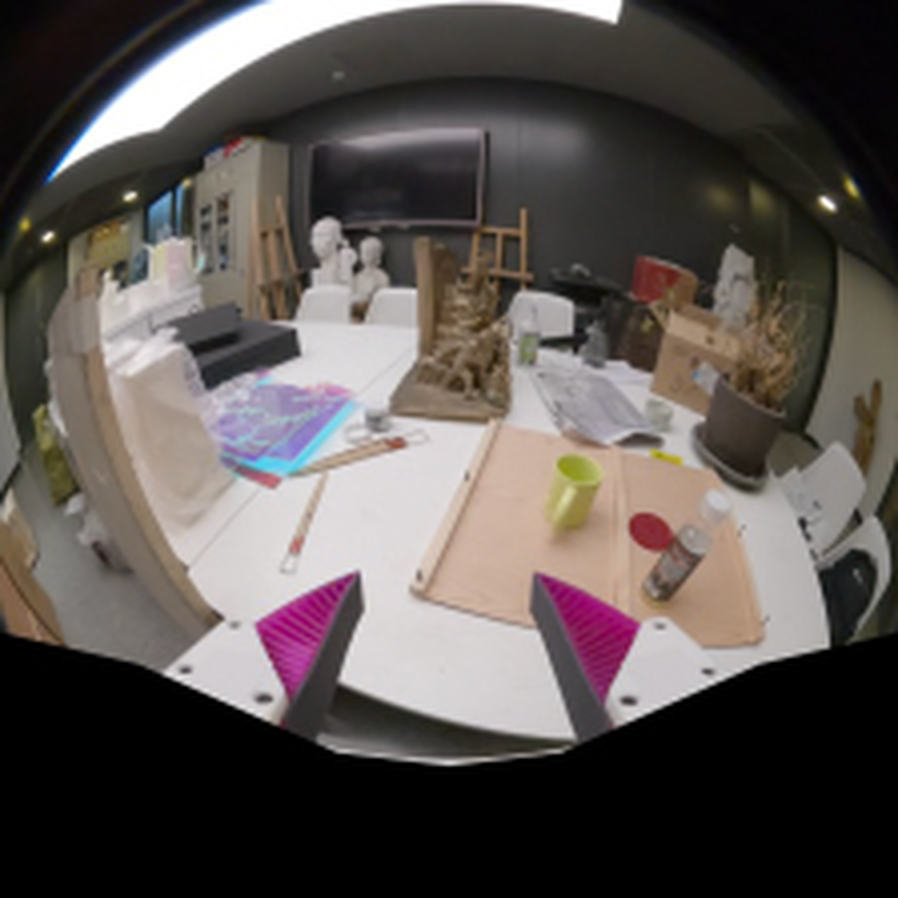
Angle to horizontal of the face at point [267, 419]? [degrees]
~1 degree.
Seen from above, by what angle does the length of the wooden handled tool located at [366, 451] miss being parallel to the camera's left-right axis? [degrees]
~31 degrees.
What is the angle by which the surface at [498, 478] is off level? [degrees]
~0 degrees.
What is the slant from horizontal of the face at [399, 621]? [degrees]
~0 degrees.
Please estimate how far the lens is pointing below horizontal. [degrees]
~35 degrees.
